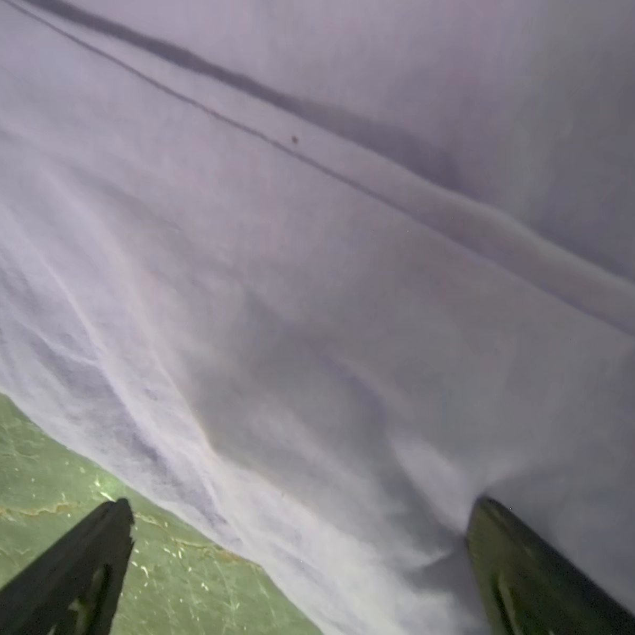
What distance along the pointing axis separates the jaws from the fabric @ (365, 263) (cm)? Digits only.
3.0
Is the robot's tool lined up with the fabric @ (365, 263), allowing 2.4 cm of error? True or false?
false
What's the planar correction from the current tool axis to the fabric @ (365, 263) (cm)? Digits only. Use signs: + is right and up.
[1.7, 5.7]
